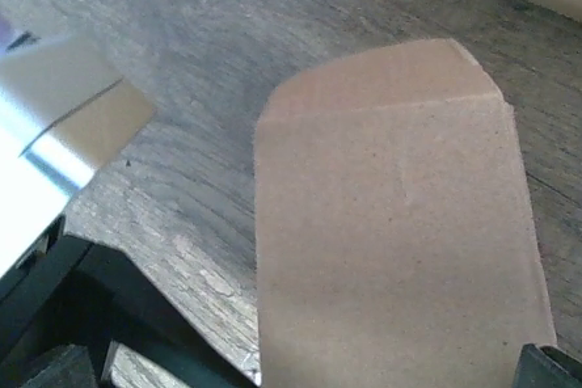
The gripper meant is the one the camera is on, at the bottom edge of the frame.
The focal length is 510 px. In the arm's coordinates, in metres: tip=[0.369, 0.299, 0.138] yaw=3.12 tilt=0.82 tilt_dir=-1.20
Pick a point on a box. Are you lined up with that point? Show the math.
Box: at (401, 290)
Spot straight below the gripper: (340, 372)
Gap right in the image ≈ 0.016 m
Gap up in the image ≈ 0.017 m
Image right, in the arm's axes = (cos(yaw), sin(yaw)) = (cos(3.12), sin(3.12)) = (-1.000, 0.022)
Image up, in the arm's axes = (-sin(yaw), cos(yaw)) = (-0.022, -1.000)
Move = gap right × image right + gap up × image up = 0.016 × (-1.000, 0.022) + 0.017 × (-0.022, -1.000) = (-0.016, -0.017) m
Target = tip + move = (0.369, 0.299) + (-0.016, -0.017) = (0.353, 0.282) m
Distance to move = √((-0.016)² + (-0.017)²) = 0.023 m
Lined up (within 0.02 m)? 0.023 ≥ 0.02, so no
